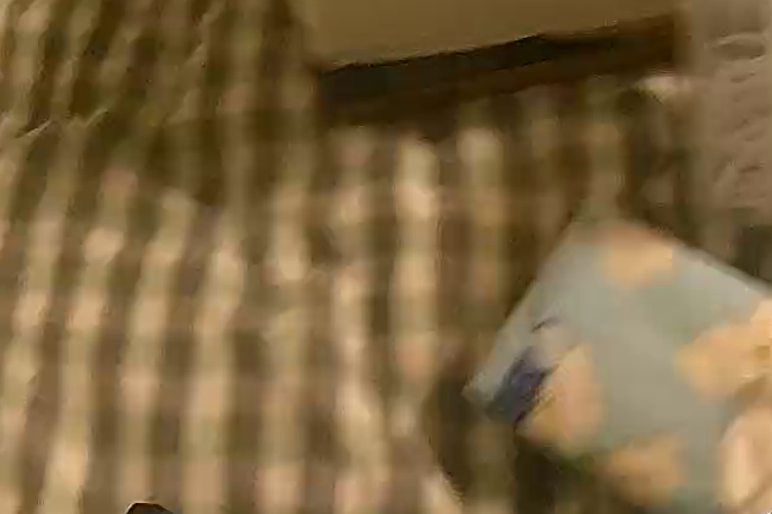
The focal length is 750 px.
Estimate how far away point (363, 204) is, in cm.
18.6
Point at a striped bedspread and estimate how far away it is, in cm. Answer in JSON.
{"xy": [3, 235], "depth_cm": 17.3}
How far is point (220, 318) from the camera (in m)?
0.167
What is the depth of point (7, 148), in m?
0.186
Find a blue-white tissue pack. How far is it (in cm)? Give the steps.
Position in the image: (710, 395)
Edges: (611, 485), (743, 276)
Span in the image = sqrt((743 - 611)^2 + (485 - 276)^2) = 247 px
Physical span: about 4.7 cm
Distance from the camera = focal length * physical span / span in the image = 750 * 4.7 / 247 = 14.3 cm
